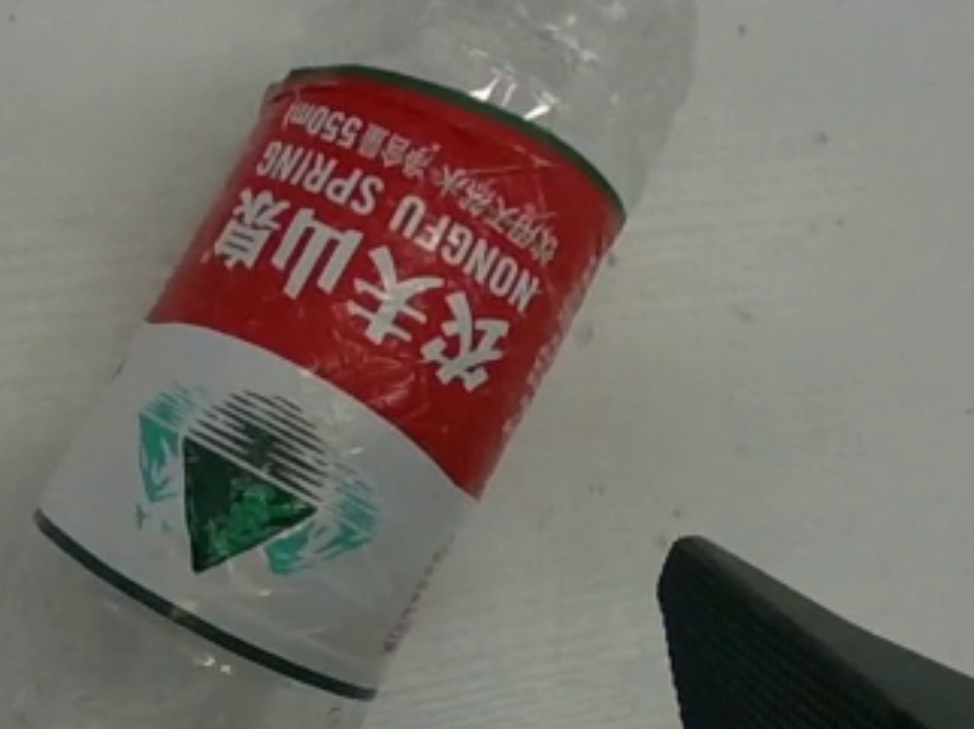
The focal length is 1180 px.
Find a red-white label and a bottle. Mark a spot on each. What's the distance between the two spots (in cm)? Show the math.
Red-white label: pixel (397, 237), depth ≈ 17.0 cm
Bottle: pixel (258, 497), depth ≈ 16.8 cm
Difference in the image plane ≈ 4.2 cm
Depth difference = 17.0 − 16.8 = 0.2 cm
Total distance = √(difference in the image plane² + depth difference²) = √(4.2² + 0.2²) = 4.2 cm
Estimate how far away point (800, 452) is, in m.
0.244
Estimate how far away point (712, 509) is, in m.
0.241
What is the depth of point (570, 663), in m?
0.238
